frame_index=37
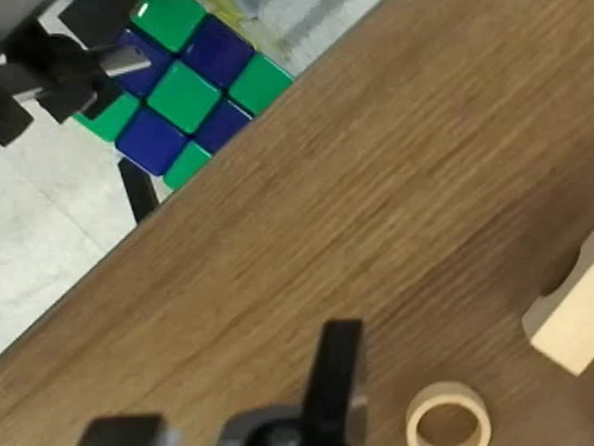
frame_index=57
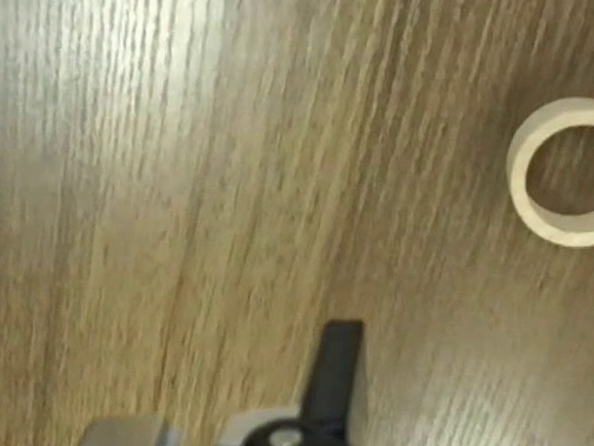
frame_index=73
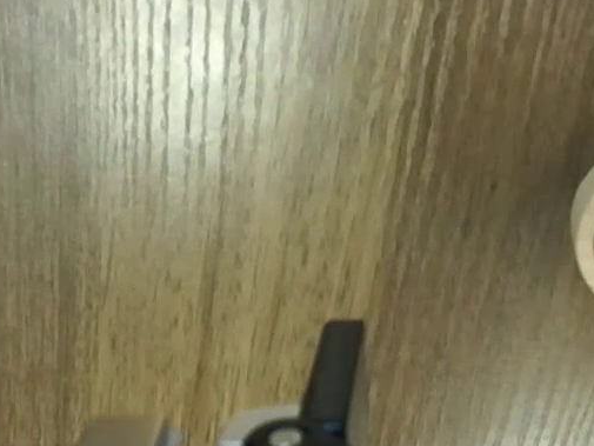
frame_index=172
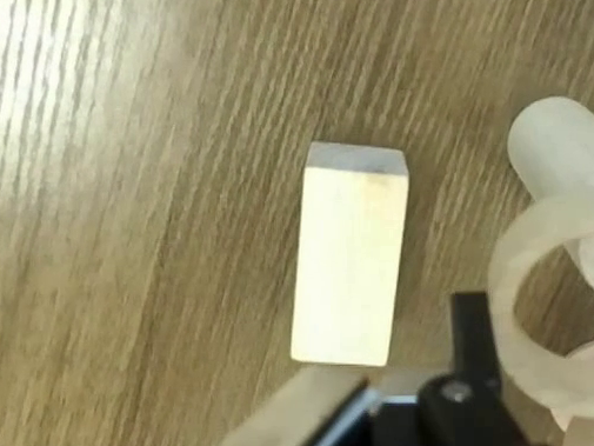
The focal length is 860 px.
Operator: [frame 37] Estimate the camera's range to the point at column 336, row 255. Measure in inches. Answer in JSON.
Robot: {"estimate_in": 15.9}
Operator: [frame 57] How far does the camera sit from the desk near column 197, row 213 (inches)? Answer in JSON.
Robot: {"estimate_in": 10.6}
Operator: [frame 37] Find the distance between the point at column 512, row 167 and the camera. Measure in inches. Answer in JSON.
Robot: {"estimate_in": 15.1}
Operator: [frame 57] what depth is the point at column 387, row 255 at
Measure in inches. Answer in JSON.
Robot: {"estimate_in": 10.4}
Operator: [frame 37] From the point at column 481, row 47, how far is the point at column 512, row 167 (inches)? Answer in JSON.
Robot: {"estimate_in": 2.2}
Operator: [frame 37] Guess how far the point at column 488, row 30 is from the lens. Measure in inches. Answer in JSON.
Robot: {"estimate_in": 14.6}
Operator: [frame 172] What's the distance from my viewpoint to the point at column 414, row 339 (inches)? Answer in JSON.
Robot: {"estimate_in": 11.4}
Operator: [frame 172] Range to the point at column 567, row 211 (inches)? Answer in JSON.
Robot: {"estimate_in": 6.0}
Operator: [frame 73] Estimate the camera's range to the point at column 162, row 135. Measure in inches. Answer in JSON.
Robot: {"estimate_in": 8.6}
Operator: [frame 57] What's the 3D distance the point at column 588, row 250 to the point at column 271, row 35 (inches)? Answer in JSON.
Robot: {"estimate_in": 4.4}
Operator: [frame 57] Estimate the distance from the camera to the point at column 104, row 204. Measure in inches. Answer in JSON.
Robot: {"estimate_in": 10.7}
